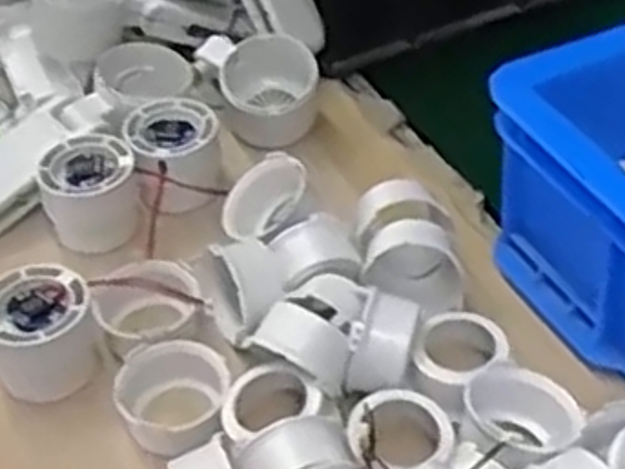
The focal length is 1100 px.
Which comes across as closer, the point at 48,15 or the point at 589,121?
the point at 589,121

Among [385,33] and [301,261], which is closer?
[301,261]

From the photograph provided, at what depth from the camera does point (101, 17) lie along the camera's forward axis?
0.690m

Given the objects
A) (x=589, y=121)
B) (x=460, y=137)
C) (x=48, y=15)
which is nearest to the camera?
(x=589, y=121)

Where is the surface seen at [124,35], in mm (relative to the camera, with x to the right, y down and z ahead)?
(-121, -129, 710)

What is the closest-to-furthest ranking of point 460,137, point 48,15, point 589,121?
1. point 589,121
2. point 48,15
3. point 460,137

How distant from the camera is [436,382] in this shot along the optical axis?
52.0 cm

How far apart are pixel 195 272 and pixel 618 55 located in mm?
245

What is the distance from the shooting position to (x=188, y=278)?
574 mm

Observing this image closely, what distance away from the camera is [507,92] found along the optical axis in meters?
0.531

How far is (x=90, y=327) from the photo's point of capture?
1.829 ft

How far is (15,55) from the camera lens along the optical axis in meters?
0.718

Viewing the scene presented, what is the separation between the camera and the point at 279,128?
0.743 m

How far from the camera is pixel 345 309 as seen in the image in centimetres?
52.9

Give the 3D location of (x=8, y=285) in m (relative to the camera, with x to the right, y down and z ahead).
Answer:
(-0.149, 0.025, 0.548)

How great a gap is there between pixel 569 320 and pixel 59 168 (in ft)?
0.949

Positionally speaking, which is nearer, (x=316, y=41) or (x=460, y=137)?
(x=316, y=41)

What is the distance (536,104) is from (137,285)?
0.222 m

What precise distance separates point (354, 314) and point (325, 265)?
42 millimetres

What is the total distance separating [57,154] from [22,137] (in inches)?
1.16

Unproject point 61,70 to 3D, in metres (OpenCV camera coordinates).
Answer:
(-0.160, -0.105, 0.702)

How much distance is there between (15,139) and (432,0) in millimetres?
292

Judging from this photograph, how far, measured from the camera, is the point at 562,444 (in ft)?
1.571
